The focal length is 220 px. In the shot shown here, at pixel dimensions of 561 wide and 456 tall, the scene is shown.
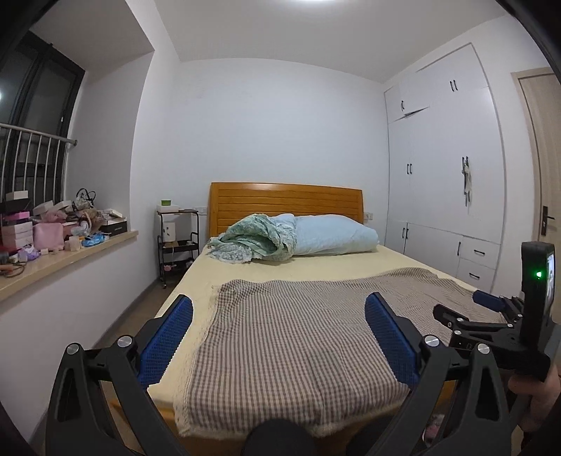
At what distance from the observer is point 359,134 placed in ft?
7.737

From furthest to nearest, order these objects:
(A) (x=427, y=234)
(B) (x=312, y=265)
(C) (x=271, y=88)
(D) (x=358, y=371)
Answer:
(C) (x=271, y=88) → (A) (x=427, y=234) → (B) (x=312, y=265) → (D) (x=358, y=371)

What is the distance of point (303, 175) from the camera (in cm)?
232.6

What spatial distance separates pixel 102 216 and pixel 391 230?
3.020 meters

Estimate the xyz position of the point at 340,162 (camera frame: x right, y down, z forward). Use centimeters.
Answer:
(75.1, -87.0, 237.8)

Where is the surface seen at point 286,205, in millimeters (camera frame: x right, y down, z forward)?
(95, -327, 2266)

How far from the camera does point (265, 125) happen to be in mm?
2167

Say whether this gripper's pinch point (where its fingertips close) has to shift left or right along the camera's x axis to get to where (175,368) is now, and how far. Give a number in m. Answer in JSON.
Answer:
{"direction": "left", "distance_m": 0.261}

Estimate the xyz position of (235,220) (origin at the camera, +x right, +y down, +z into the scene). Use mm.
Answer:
(-431, -162, 2176)

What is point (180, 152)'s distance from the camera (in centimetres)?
203.7

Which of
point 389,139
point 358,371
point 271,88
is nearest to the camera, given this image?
point 358,371

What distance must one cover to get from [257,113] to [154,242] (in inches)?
69.41

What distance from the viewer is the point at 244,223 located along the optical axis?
56.80 inches

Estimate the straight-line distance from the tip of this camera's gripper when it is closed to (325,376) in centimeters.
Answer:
46.2

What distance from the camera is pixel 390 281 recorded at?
111.6 cm

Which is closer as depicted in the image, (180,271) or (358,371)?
(358,371)

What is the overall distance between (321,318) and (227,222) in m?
1.628

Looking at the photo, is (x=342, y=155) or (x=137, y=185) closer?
(x=137, y=185)

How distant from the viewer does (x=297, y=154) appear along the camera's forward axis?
7.478ft

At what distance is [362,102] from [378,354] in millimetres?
2886

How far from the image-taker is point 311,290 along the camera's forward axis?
1033 millimetres

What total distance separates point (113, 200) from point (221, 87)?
171.7 centimetres

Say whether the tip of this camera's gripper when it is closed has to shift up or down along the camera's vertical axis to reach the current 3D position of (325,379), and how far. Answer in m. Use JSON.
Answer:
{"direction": "down", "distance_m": 0.317}

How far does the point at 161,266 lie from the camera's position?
6.187 ft

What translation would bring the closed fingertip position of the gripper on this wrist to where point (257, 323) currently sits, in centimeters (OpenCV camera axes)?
(-6.8, 26.6, 56.8)

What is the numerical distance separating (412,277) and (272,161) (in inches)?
70.02
